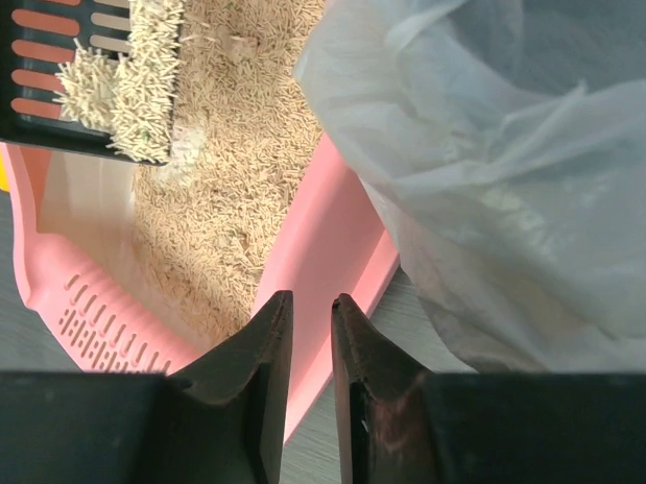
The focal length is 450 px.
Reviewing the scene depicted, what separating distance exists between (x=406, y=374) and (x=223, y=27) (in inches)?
12.97

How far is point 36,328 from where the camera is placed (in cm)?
51.9

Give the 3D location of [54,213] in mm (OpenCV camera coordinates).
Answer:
(-216, -23, 359)

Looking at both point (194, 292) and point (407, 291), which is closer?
point (407, 291)

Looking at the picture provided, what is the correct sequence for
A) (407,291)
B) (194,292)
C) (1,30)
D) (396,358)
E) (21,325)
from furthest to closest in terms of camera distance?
(21,325) → (194,292) → (407,291) → (1,30) → (396,358)

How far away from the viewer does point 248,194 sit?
348mm

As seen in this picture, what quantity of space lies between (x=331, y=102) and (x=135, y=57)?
0.132m

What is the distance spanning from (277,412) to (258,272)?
258mm

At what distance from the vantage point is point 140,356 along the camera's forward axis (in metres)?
0.320

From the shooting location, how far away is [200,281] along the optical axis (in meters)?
0.387

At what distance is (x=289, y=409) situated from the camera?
26.9 cm

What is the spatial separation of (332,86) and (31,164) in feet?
0.907

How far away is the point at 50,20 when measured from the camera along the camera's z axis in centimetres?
24.2

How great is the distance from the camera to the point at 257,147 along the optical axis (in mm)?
341

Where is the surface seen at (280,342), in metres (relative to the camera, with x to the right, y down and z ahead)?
(-0.010, 0.024, 0.105)

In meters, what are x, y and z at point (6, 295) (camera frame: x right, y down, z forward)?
(-0.385, 0.065, 0.539)

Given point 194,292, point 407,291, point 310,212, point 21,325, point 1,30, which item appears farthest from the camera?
point 21,325

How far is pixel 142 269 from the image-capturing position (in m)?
0.423

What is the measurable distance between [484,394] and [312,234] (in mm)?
156

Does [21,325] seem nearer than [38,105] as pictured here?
No

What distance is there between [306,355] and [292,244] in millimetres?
86

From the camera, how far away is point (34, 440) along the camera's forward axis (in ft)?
0.101

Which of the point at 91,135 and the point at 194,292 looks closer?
the point at 91,135
